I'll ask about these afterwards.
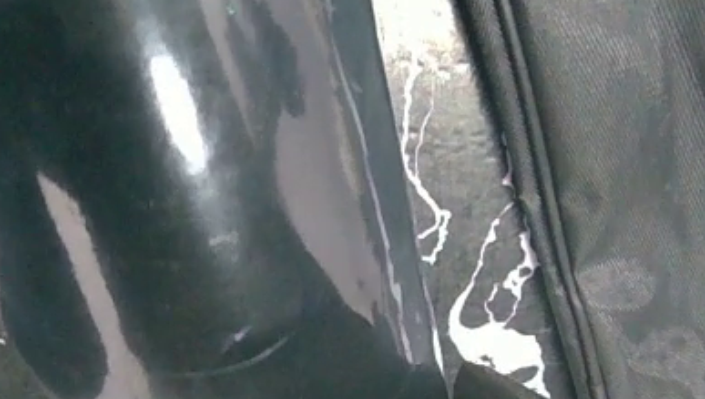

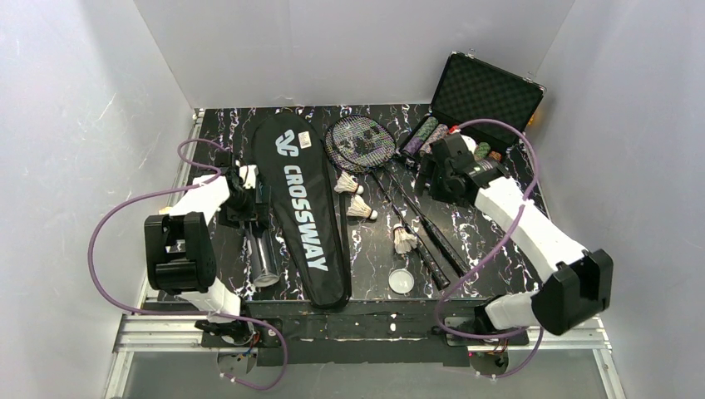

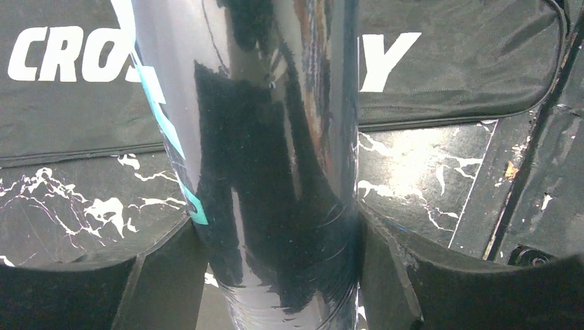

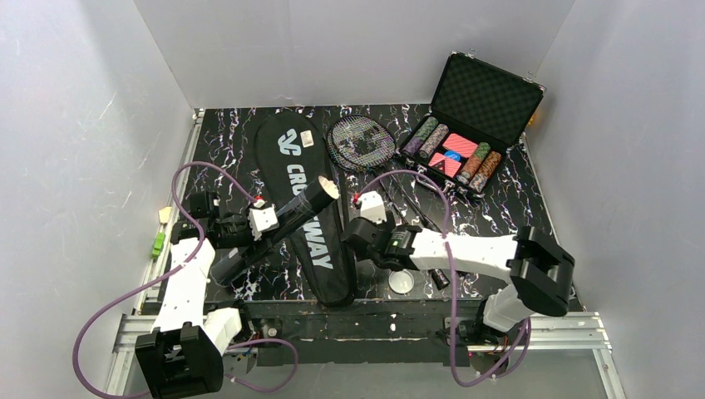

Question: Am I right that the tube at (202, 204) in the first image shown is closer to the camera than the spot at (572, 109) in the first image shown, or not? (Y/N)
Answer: Y

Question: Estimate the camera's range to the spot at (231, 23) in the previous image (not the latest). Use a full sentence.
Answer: Looking through the camera, the spot at (231, 23) in the previous image (not the latest) is about 6.1 cm away.

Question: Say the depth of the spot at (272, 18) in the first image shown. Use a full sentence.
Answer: Measured from the camera, the spot at (272, 18) in the first image shown is 9.4 cm away.

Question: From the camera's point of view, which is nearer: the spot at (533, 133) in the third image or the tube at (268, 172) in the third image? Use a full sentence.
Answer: Of the spot at (533, 133) in the third image and the tube at (268, 172) in the third image, the lower depth value goes to the tube at (268, 172) in the third image.

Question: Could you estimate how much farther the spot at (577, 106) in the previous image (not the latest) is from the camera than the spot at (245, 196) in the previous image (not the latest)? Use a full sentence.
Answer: The range offset of the spot at (577, 106) in the previous image (not the latest) beyond the spot at (245, 196) in the previous image (not the latest) is 14.8 cm.

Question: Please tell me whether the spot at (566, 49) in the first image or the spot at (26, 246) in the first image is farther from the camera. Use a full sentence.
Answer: For the spot at (566, 49) in the first image versus the spot at (26, 246) in the first image, the deeper object is the spot at (566, 49) in the first image.

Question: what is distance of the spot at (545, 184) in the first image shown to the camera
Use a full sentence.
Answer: The camera is separated from the spot at (545, 184) in the first image shown by 17.4 cm.

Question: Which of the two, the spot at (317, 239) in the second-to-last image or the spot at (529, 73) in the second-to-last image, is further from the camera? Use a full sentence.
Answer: Between the spot at (317, 239) in the second-to-last image and the spot at (529, 73) in the second-to-last image, the object deeper in the scene is the spot at (529, 73) in the second-to-last image.

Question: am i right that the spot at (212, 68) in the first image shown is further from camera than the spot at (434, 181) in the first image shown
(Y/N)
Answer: N

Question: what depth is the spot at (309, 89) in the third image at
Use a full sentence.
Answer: The spot at (309, 89) in the third image lies at roughly 7.2 cm from the camera.

